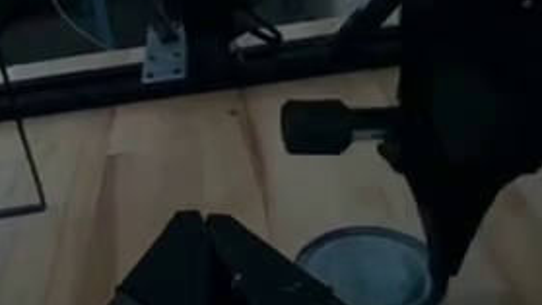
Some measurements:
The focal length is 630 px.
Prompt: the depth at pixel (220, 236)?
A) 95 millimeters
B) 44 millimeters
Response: A

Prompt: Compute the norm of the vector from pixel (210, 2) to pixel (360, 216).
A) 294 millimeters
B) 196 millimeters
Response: A

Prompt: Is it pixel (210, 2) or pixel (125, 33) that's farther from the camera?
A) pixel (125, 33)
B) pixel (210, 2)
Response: A

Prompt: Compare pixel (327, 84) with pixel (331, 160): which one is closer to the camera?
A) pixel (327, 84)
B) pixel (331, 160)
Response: B

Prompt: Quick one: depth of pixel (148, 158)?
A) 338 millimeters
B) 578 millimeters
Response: B

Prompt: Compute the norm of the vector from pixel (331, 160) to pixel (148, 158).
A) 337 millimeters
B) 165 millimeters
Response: B

